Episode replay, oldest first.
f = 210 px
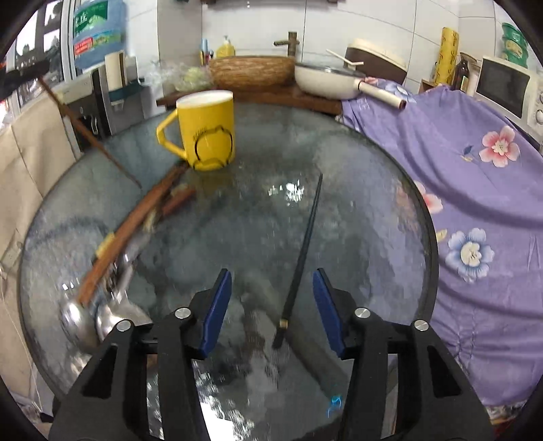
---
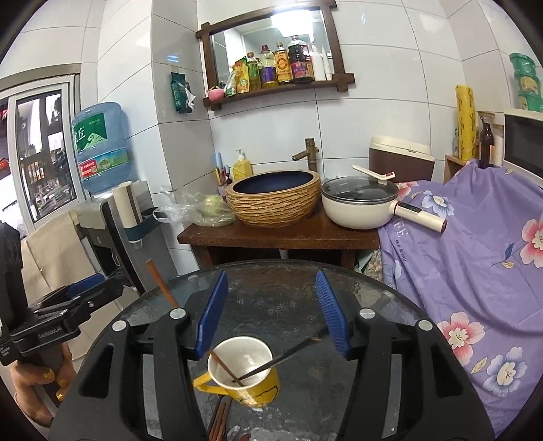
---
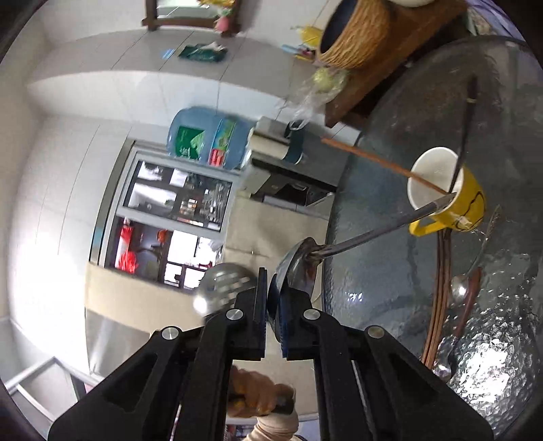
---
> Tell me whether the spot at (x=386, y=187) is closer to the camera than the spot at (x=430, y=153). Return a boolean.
false
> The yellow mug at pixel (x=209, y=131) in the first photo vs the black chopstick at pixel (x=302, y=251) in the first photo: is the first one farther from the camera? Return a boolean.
true
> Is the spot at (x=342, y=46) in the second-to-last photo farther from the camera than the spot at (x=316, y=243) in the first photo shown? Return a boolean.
true
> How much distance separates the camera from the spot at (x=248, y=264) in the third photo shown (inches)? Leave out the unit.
44.6
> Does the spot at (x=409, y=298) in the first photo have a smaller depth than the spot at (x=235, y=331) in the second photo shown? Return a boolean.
true
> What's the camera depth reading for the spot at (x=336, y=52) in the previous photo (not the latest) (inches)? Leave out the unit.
27.9
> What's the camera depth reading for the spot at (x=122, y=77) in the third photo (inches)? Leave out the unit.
25.2
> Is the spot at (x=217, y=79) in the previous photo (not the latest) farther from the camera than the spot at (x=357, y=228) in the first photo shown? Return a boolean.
true
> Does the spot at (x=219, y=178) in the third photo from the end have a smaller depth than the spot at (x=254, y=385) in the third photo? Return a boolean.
false
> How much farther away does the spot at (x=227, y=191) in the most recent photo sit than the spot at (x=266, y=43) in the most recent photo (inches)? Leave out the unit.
16.0
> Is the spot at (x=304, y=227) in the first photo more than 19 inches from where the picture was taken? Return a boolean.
false
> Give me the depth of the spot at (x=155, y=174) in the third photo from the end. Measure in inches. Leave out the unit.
11.8
